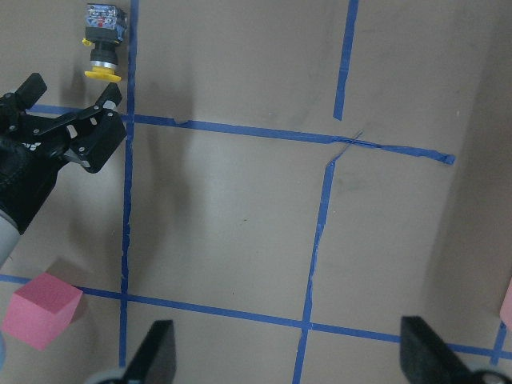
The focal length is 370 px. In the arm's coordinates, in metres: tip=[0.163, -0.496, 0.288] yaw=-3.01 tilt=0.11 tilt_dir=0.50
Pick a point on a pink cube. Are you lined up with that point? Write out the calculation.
Pink cube: pixel (43, 306)
Where the gripper would land: (294, 205)
Offset right in the image ~ -0.303 m
Offset up in the image ~ -0.112 m
Image right, in the arm's axes = (cos(yaw), sin(yaw)) = (cos(-3.01), sin(-3.01)) = (-0.991, -0.131)
Image up, in the arm's axes = (-sin(yaw), cos(yaw)) = (0.131, -0.991)
Move = offset right * image right + offset up * image up = -0.303 * (-0.991, -0.131) + (-0.112) * (0.131, -0.991) = (0.286, 0.151) m
New position = tip + move = (0.163, -0.496) + (0.286, 0.151) = (0.449, -0.345) m
Distance to move = sqrt(0.286**2 + 0.151**2) = 0.323 m
Lined up (within 0.02 m)? 0.323 >= 0.02, so no
